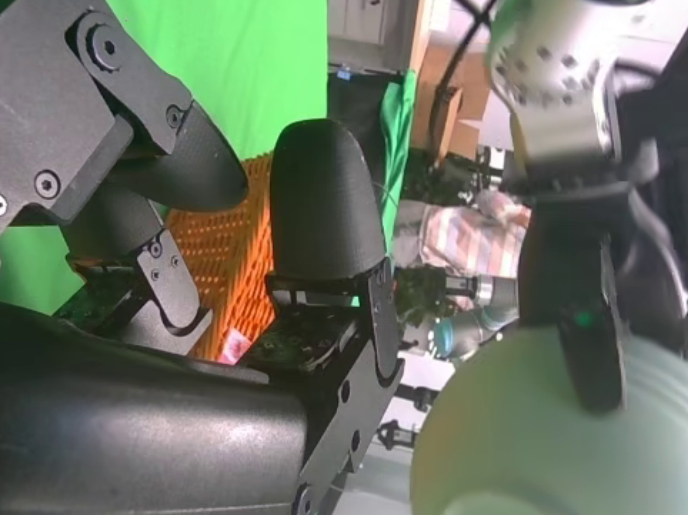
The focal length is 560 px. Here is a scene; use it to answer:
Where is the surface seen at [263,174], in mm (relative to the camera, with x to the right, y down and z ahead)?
(-58, -59, 398)

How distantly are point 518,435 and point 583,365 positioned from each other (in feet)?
0.14

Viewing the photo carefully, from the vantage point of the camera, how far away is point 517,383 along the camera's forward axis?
0.27 metres

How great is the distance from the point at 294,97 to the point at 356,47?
172.4 centimetres

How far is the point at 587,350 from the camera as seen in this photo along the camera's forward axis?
25.2 centimetres

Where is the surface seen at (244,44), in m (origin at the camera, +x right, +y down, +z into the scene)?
(-0.091, -0.195, 0.506)

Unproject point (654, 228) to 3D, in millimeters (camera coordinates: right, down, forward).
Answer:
(154, -14, 281)

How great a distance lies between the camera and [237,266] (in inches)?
12.87

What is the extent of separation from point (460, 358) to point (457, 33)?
1482mm

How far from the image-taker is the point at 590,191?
283mm

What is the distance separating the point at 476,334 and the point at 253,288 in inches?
54.84

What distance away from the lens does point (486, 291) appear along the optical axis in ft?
4.38

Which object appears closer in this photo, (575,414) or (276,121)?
(575,414)

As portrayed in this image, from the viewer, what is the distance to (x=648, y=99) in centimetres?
27.4

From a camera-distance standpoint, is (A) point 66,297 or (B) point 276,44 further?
(B) point 276,44

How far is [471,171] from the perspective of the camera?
4535mm

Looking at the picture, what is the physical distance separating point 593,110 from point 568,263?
2.95 inches

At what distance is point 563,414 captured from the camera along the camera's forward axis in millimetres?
252

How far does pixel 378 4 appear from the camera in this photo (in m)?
2.16

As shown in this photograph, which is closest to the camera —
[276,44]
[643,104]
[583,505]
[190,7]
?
[583,505]

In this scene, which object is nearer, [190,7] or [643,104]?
[643,104]

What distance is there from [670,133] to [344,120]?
102.5 centimetres

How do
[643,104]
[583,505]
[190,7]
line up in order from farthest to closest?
[190,7], [643,104], [583,505]
